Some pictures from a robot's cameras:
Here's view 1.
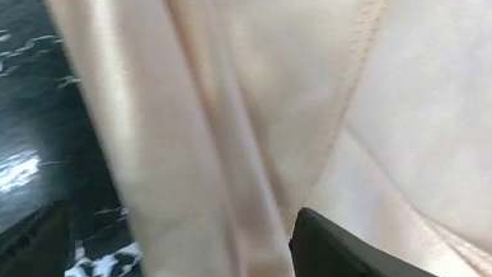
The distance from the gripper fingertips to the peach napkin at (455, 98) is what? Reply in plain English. Around 117 mm, I'd say.
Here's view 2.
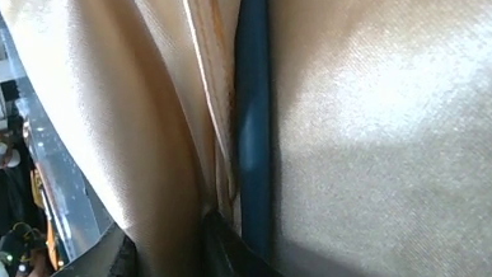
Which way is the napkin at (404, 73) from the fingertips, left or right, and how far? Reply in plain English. Should be 35 mm to the right.
